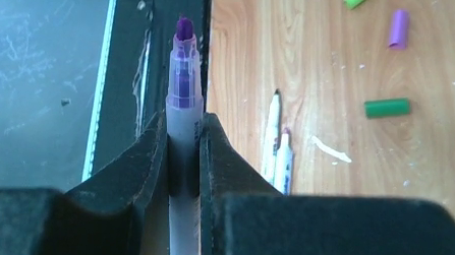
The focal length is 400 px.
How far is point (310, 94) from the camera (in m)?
0.333
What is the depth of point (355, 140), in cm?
30.4
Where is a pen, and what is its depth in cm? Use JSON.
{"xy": [183, 96], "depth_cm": 11.4}
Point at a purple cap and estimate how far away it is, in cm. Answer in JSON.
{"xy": [401, 16], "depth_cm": 31.3}
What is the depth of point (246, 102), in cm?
35.6
